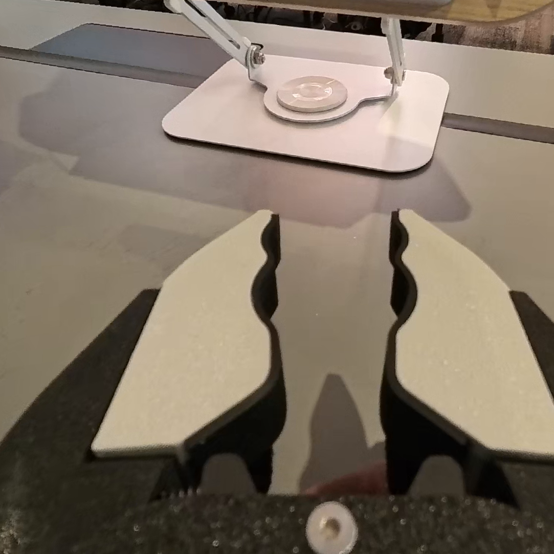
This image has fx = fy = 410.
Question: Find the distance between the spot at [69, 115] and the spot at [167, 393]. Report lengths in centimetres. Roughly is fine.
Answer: It comes to 39 centimetres.

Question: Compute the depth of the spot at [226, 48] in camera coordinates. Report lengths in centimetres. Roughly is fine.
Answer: 34 centimetres or so.

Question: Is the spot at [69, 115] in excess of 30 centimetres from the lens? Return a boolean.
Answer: True

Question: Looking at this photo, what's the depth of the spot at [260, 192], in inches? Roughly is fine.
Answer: Close to 11 inches.

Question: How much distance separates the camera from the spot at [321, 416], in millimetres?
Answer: About 182 millimetres from the camera.

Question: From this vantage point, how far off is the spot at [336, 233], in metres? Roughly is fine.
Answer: It's about 0.25 metres away.

